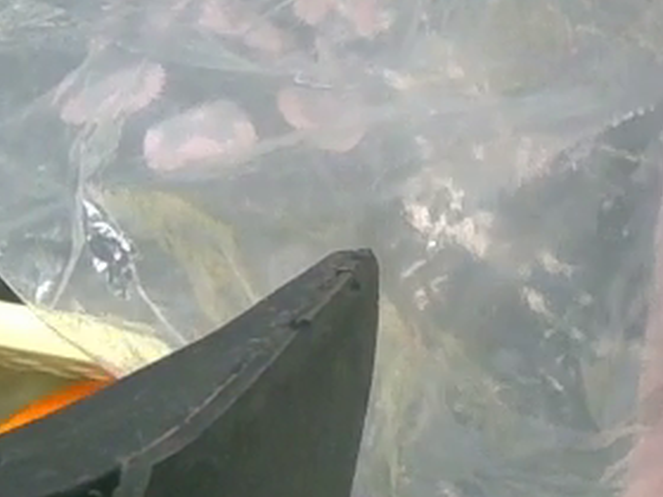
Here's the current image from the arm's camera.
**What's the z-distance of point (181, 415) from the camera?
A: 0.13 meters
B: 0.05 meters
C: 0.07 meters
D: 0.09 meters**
D: 0.09 meters

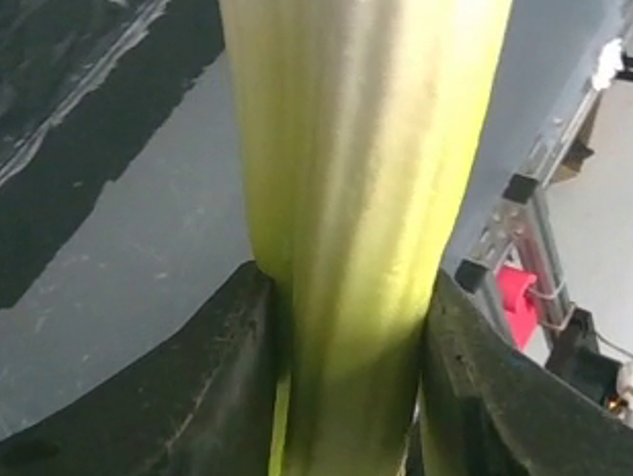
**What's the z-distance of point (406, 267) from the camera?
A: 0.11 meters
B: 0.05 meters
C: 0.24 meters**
A: 0.11 meters

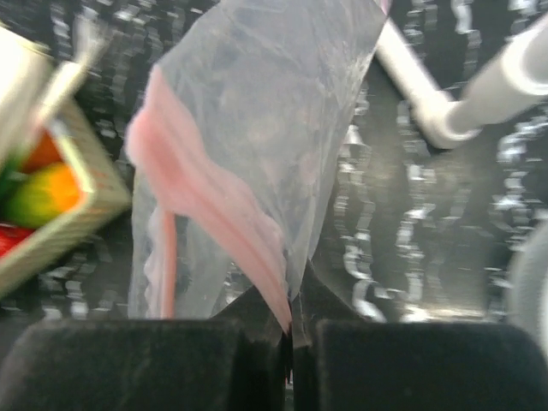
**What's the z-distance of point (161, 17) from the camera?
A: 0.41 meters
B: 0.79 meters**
A: 0.41 meters

